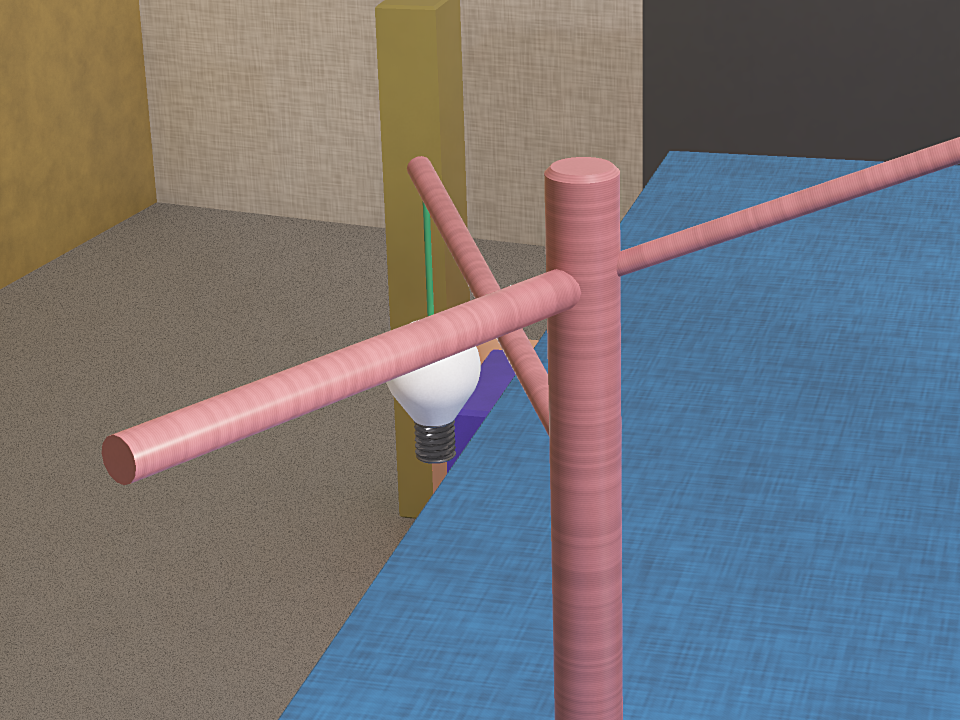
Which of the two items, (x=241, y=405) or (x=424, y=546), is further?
(x=424, y=546)

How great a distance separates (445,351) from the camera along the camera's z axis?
2.056ft

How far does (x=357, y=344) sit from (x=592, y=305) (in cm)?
9.6

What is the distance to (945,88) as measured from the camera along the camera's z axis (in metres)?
2.802

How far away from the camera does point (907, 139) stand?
284.1 cm

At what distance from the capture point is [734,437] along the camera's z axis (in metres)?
1.386

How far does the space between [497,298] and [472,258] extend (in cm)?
14.2

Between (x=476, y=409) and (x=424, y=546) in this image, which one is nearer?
(x=424, y=546)

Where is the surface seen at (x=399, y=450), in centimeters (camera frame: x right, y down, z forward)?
(-11.3, 12.7, 301.3)

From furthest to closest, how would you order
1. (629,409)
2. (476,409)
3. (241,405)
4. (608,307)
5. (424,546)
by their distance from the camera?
(476,409) → (629,409) → (424,546) → (608,307) → (241,405)

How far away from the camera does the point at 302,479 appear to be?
3.185 meters

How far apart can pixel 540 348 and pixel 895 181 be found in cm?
89.7

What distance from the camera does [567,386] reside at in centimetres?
68.4

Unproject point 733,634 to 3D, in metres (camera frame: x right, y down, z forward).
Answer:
(0.135, 0.147, 1.150)

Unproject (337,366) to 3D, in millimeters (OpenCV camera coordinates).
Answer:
(-39, 2, 595)

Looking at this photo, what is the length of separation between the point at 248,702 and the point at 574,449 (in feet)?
6.475

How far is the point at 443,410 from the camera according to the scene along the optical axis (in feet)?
2.814

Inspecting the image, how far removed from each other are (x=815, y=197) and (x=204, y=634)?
2.193 m

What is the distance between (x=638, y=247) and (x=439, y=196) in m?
0.160

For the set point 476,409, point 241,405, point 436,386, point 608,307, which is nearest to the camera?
point 241,405

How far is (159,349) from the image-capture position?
3.689m

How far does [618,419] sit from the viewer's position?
694mm
